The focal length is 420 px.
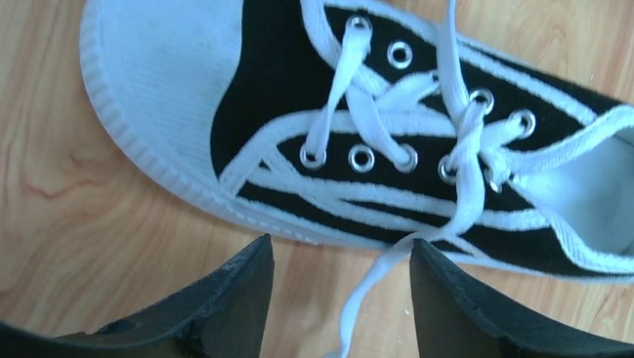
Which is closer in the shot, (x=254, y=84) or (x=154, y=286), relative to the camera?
(x=254, y=84)

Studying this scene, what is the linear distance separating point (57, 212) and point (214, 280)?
9.5cm

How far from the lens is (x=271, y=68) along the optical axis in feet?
0.45

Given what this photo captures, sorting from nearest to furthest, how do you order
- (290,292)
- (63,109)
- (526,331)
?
(526,331) < (63,109) < (290,292)

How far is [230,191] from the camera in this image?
13.9cm

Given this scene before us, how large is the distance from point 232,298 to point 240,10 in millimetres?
90

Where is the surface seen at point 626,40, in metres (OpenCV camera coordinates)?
(0.172, -0.077, 0.225)

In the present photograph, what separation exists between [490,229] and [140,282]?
0.13m

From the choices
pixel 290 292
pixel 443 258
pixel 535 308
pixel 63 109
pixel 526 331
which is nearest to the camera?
pixel 526 331

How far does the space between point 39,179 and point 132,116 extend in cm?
5.9

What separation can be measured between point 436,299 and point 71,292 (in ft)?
0.46

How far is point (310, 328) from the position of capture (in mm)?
188

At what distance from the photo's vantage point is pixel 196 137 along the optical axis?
135mm

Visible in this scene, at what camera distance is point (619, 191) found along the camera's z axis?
0.588ft

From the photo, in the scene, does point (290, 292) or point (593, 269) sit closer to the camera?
point (593, 269)

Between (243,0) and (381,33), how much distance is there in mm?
44

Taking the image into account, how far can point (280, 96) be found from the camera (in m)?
0.14

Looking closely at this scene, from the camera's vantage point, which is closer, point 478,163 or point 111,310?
point 478,163

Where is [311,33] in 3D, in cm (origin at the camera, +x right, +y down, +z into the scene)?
(-0.2, -4.5, 13.4)

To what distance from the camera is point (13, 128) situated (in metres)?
0.16

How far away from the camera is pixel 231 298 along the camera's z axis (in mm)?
91

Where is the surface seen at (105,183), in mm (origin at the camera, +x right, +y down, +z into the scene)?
(-81, 2, 167)

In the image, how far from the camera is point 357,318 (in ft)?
0.63
